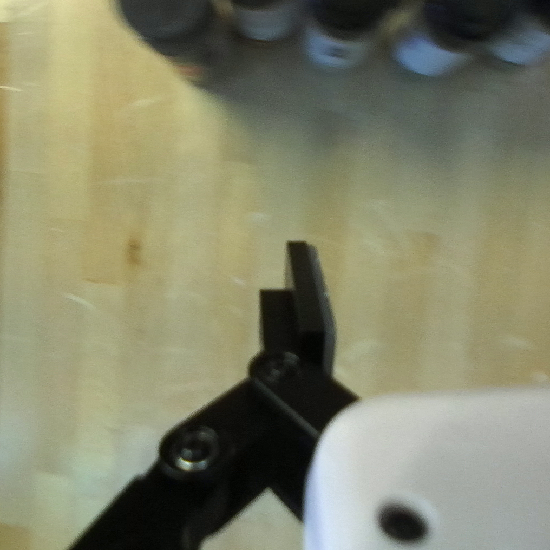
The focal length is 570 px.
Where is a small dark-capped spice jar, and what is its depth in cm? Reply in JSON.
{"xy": [167, 10], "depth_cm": 24.7}
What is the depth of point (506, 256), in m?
0.358
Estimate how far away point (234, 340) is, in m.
0.377
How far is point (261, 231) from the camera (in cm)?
36.6
